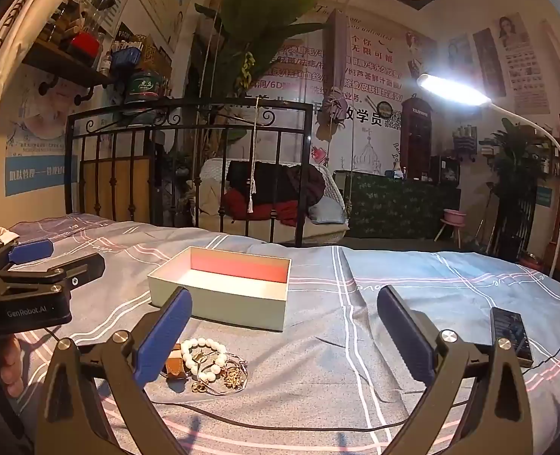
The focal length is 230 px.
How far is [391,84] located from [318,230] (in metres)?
2.644

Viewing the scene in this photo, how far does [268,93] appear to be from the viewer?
248.5 centimetres

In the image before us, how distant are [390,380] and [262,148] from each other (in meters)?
2.628

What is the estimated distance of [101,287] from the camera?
29.0 centimetres

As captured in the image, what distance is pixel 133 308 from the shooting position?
266mm

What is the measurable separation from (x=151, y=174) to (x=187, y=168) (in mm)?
1409

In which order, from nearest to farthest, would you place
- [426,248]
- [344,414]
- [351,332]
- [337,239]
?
[344,414] < [351,332] < [337,239] < [426,248]

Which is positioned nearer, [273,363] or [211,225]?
[273,363]

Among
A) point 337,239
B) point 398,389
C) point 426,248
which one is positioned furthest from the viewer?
point 426,248

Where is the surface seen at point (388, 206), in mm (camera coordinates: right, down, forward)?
(1249, -240, 2475)

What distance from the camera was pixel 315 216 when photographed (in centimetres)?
161.9

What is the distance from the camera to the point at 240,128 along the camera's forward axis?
0.914 metres

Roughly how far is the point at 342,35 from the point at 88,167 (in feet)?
9.729

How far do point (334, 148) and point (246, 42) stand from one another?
5.371ft

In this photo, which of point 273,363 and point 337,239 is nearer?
point 273,363

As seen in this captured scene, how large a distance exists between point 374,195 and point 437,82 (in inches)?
87.41

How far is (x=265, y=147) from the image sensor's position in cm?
256.4

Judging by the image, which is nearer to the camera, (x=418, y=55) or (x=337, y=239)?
(x=337, y=239)

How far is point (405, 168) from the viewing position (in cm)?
274.3

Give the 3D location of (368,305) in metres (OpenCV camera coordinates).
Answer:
(0.134, 0.120, 0.323)

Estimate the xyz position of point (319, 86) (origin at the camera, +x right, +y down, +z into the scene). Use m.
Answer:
(0.495, -1.770, 2.497)

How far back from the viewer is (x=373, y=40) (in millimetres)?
2375

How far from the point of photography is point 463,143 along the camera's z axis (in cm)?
235.1
